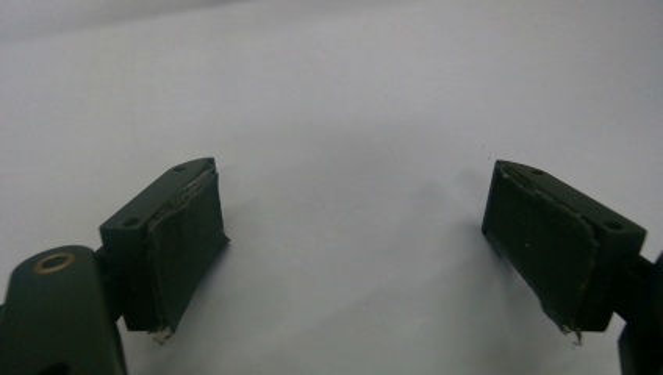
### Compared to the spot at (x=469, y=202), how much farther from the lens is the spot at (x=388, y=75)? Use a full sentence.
The front-to-back separation from the spot at (x=469, y=202) back to the spot at (x=388, y=75) is 28mm.

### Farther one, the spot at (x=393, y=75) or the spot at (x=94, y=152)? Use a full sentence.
In this photo, of the spot at (x=393, y=75) and the spot at (x=94, y=152), the more distant one is the spot at (x=393, y=75).

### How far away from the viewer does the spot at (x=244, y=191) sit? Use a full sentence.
By my estimate, the spot at (x=244, y=191) is 112mm from the camera.

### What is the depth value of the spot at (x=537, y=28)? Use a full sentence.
The spot at (x=537, y=28) has a depth from the camera of 163mm.

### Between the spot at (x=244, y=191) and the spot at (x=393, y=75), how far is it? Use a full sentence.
The distance from the spot at (x=393, y=75) to the spot at (x=244, y=191) is 78mm.

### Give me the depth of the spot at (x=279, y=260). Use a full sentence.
Along the camera's viewing axis, the spot at (x=279, y=260) is 101mm out.

